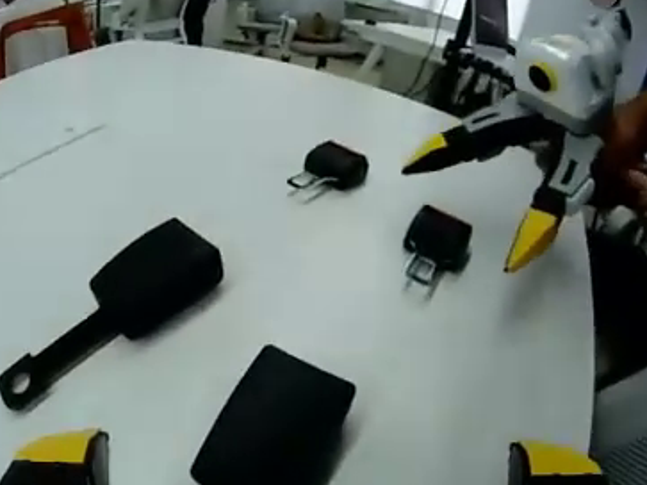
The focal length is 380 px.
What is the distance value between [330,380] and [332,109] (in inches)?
18.29

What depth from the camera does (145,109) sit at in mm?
458

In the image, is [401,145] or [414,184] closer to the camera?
[414,184]

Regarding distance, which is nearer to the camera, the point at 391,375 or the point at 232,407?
the point at 232,407

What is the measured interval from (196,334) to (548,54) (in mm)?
311

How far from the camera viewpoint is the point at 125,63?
66.9cm

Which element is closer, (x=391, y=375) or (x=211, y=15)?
(x=391, y=375)

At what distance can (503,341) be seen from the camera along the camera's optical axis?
9.61 inches

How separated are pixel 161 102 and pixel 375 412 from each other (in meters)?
0.497

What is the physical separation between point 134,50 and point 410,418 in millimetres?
964

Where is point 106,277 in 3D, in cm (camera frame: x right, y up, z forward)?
(-12.8, -1.9, 19.7)

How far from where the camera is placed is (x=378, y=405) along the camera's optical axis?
7.58 inches

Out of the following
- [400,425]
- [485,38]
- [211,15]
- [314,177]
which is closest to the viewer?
[400,425]

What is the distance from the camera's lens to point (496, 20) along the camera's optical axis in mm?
781

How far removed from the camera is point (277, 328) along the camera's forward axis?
222mm

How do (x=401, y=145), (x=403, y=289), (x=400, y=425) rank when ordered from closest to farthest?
(x=400, y=425)
(x=403, y=289)
(x=401, y=145)

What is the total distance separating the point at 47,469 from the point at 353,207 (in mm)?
309

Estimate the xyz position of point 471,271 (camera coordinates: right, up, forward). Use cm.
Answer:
(12.4, -2.3, 30.0)

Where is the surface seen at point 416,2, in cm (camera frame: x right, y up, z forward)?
(113.5, 287.4, 377.6)

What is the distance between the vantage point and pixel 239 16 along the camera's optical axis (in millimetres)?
3463

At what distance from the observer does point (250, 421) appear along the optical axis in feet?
0.469

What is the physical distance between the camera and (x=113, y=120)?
42.2 cm

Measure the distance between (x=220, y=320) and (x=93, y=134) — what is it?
32.7cm
